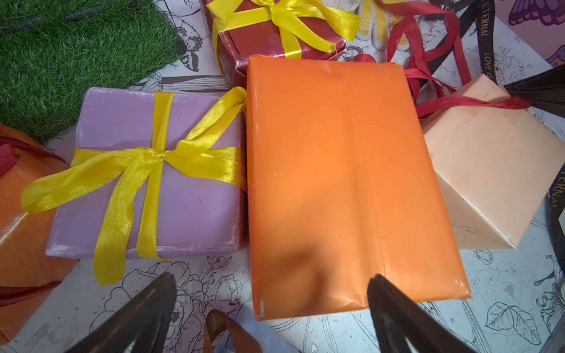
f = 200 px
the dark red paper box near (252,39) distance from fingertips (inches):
8
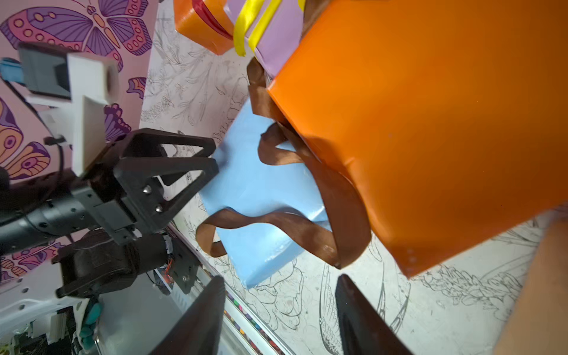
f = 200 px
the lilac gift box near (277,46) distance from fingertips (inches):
7
